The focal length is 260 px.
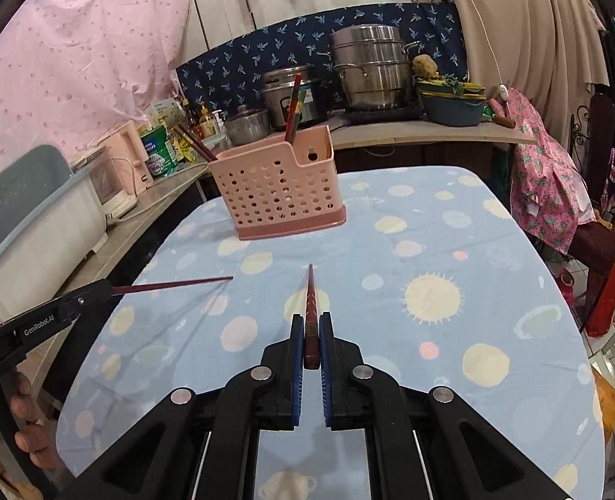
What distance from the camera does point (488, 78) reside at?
729mm

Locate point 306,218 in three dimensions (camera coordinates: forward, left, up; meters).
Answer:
(0.395, 0.001, 0.048)

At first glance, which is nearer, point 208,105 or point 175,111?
point 175,111

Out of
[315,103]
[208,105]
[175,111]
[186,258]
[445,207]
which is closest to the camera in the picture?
[445,207]

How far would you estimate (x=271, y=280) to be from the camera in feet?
1.08

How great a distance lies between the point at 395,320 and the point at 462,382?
0.09 meters

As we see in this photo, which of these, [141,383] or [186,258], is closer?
[141,383]

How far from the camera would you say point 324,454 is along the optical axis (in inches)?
6.07

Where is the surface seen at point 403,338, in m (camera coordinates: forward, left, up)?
(0.220, -0.090, -0.083)

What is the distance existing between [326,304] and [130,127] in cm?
79.8

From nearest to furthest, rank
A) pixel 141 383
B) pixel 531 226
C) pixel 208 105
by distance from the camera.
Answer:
pixel 141 383, pixel 531 226, pixel 208 105

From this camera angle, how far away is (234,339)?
0.27 m

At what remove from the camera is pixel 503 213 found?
0.32 meters

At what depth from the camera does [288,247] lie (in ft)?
1.24

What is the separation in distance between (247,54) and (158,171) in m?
0.71

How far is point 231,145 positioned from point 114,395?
968mm

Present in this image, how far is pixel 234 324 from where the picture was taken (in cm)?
28.6

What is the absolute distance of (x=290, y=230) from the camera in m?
0.41

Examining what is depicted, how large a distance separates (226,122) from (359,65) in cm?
54.6

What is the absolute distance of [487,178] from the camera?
748mm

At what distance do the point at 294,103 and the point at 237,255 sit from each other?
0.24 m

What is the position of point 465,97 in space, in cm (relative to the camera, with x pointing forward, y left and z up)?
(56.5, -46.6, 46.0)

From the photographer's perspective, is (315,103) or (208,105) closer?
(315,103)
